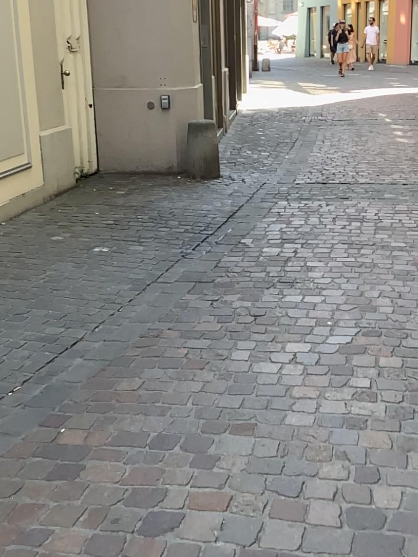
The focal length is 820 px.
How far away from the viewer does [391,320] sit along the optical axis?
3880 millimetres

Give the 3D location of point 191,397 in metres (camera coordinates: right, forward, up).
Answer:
(-0.07, 3.14, -0.45)

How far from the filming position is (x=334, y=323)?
3857 millimetres

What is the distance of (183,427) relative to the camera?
9.49 ft

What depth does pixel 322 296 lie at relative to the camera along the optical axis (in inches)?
168

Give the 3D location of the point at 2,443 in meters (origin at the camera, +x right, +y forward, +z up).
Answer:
(-0.70, 2.86, -0.56)

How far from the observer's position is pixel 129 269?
4.85 meters

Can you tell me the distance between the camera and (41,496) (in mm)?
2499

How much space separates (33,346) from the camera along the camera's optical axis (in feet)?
12.3

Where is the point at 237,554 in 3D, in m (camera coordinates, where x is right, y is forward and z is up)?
(0.08, 2.17, -0.72)

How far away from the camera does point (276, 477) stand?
2.54 m

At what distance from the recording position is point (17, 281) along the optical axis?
4.63m
